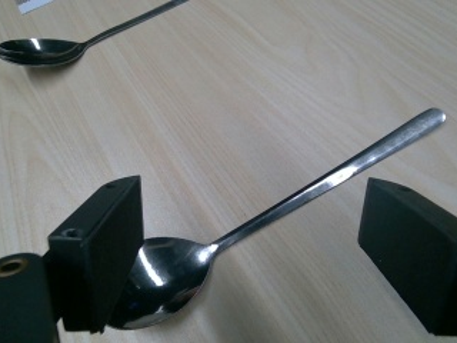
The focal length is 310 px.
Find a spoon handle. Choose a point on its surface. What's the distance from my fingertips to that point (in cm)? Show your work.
Where the fingertips would meet: pixel (245, 189), depth ≈ 11.2 cm
Spoon handle: pixel (429, 120), depth ≈ 15.7 cm
Ahead = object depth − fingertip depth = 15.7 − 11.2 = 4.5 cm
Right of the fingertips ≈ 9.8 cm
Down from the fingertips ≈ -3.2 cm
Straight-line distance = √(ahead² + right² + down²) = √(4.5² + 9.8² + (-3.2)²) = 11.2 cm
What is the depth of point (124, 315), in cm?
11.6
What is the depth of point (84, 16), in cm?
23.5
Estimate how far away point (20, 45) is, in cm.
20.2
